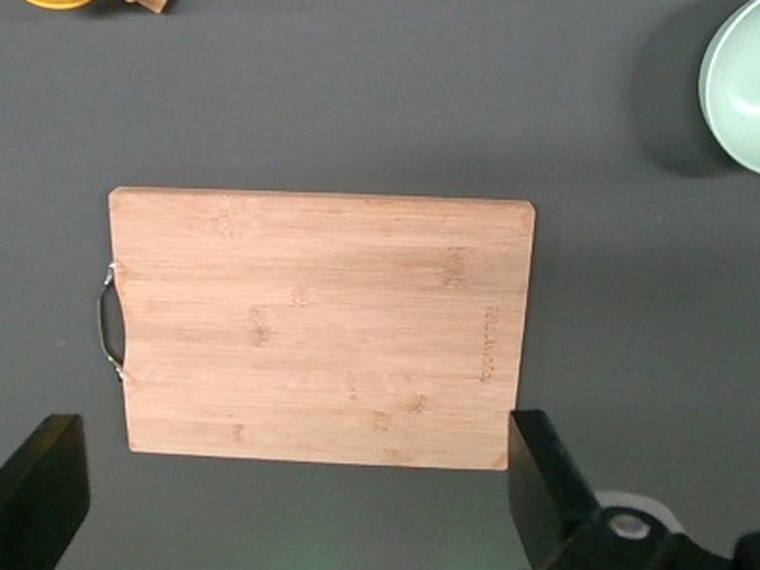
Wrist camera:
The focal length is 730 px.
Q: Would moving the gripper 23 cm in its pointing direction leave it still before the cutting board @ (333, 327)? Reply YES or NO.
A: YES.
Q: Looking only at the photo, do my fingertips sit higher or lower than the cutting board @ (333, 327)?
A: Lower.
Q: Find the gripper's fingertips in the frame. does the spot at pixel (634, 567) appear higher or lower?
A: Lower.
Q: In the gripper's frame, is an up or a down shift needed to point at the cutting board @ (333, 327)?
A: Down.
